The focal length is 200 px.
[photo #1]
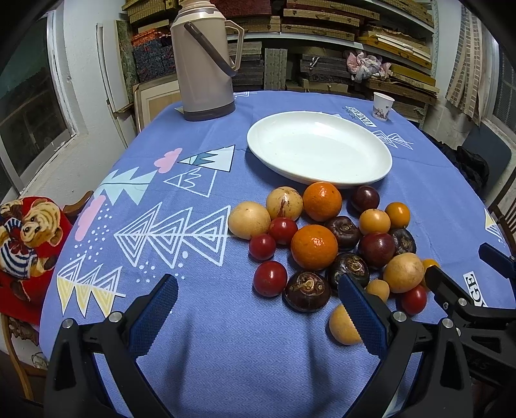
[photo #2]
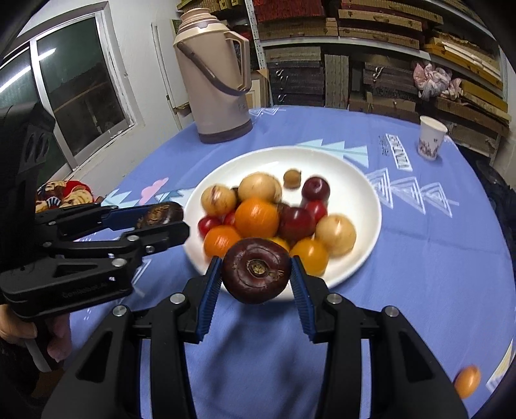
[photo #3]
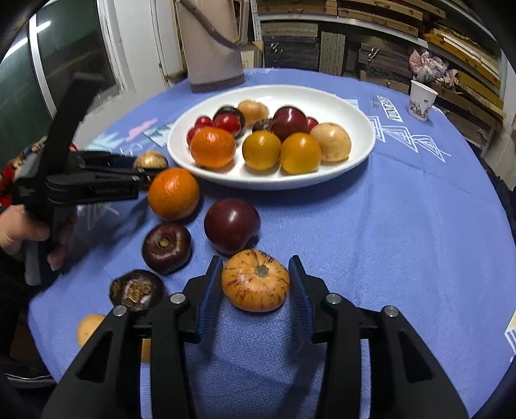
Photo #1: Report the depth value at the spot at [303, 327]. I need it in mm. 155 mm
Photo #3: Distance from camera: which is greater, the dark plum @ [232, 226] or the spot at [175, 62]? the spot at [175, 62]
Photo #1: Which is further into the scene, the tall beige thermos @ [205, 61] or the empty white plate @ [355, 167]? the tall beige thermos
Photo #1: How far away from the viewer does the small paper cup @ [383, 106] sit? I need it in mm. 454 mm
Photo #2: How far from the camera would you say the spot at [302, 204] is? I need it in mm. 253 mm
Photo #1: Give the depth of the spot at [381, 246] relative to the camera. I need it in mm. 168 mm
